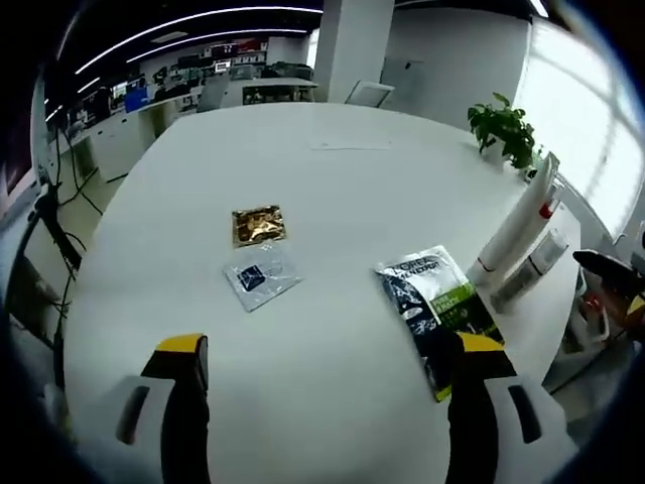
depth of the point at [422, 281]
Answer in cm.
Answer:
around 21.8 cm
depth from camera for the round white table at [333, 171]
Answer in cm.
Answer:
around 37.0 cm
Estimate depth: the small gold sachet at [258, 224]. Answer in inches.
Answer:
around 10.1 in
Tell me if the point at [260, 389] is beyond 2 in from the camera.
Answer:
yep
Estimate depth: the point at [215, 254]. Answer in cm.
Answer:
around 21.5 cm
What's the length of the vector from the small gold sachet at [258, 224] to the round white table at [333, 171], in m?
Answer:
around 0.182 m
